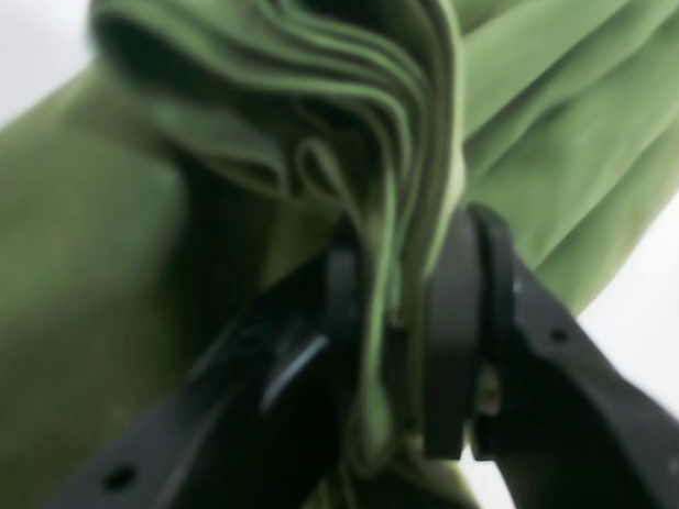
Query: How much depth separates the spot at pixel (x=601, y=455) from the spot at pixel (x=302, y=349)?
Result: The additional distance from the camera to the spot at pixel (x=302, y=349), beyond the spot at pixel (x=601, y=455), is 0.8 in.
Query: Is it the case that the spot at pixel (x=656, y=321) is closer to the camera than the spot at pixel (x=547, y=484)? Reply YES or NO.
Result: NO
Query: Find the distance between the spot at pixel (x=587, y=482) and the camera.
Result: The depth of the spot at pixel (x=587, y=482) is 2.7 in.
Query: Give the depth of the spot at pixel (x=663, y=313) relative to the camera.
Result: The depth of the spot at pixel (x=663, y=313) is 8.9 in.
